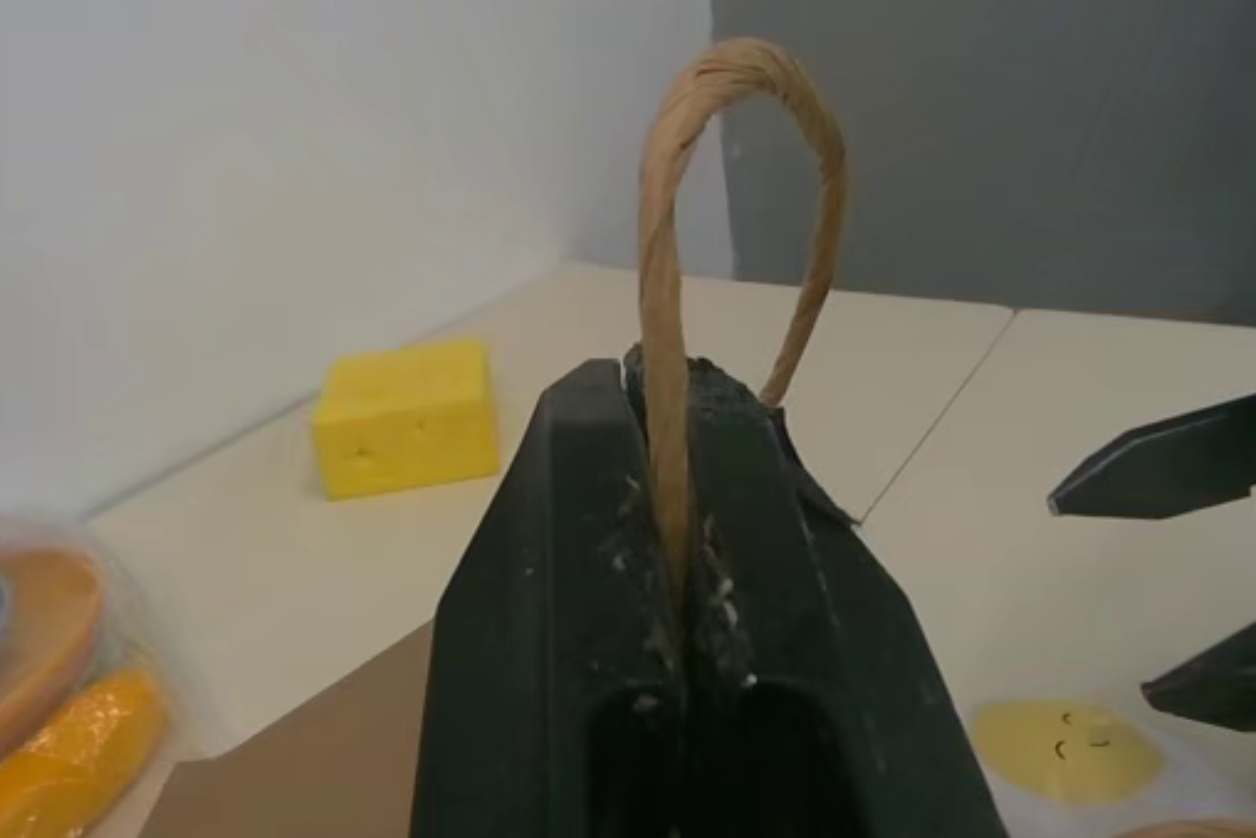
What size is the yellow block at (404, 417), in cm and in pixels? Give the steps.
Actual size ≈ 9.9 cm
Endpoints: (312, 431), (490, 406)
Size in the image = sqrt((490 - 312)^2 + (431 - 406)^2) = 180 px
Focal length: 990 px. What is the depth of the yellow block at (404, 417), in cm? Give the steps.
Distance = focal length * actual size / size in the image = 990 * 9.9 / 180 = 54.5 cm
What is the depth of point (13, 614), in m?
0.409
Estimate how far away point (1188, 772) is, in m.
0.256
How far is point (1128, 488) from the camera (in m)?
0.262
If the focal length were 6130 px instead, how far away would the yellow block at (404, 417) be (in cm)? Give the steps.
Distance = focal length * actual size / size in the image = 6130 * 9.9 / 180 = 337.1 cm
